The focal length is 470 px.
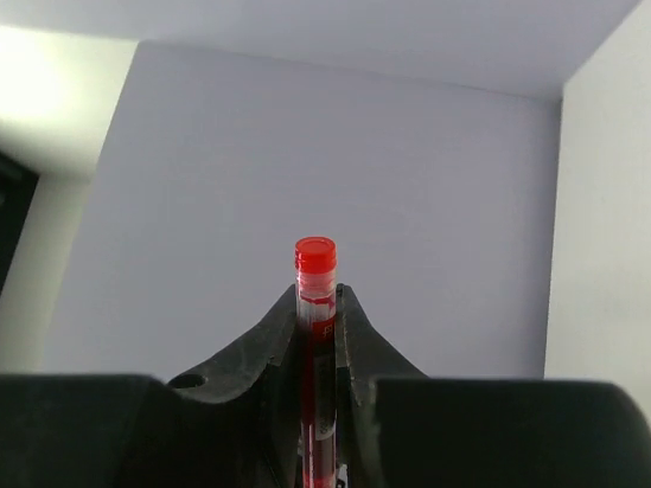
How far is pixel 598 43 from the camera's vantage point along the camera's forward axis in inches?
29.57

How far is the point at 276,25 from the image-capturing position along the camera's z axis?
0.833 metres

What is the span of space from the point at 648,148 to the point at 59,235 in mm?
3095

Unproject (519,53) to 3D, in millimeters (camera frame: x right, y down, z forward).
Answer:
(346, -338, 808)

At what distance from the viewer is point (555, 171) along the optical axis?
0.904 metres

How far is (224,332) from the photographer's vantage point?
2.678ft

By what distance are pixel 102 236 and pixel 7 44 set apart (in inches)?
33.55

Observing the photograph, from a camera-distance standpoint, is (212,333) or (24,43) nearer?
(212,333)

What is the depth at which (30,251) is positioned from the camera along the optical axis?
112.56 inches

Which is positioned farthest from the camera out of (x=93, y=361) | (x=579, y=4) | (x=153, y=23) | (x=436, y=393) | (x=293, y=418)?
(x=153, y=23)

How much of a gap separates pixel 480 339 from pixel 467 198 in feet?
0.874

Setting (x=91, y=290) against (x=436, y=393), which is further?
(x=91, y=290)

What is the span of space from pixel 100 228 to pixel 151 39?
393mm

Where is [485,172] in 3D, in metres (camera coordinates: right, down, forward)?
(0.314, -0.141, 0.902)

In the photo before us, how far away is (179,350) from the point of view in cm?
80.7

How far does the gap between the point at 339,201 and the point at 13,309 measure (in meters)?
2.696

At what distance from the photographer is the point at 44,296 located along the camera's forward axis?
2.797 m

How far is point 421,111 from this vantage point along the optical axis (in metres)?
0.932

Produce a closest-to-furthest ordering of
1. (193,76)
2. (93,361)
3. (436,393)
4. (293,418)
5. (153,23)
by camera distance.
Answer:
(436,393) < (293,418) < (93,361) < (153,23) < (193,76)

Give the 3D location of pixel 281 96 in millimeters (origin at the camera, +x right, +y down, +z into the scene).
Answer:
(-88, -297, 934)

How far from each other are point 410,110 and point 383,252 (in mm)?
302

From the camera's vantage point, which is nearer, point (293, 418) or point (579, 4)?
point (293, 418)

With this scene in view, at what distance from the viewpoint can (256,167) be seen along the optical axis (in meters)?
0.895
